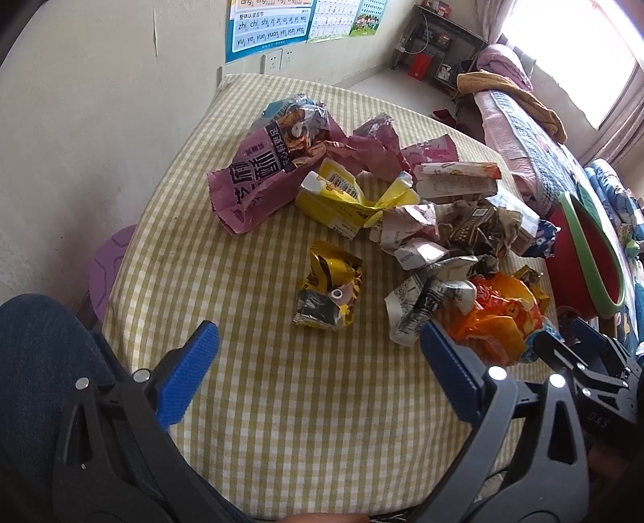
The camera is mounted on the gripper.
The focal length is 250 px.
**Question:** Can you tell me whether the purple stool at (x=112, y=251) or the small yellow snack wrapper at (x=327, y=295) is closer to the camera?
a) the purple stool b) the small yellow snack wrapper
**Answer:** b) the small yellow snack wrapper

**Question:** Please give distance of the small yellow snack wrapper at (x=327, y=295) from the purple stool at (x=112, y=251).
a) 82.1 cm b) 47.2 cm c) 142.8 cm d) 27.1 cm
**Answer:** b) 47.2 cm

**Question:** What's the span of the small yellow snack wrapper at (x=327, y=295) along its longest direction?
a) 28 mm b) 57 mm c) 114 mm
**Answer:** b) 57 mm

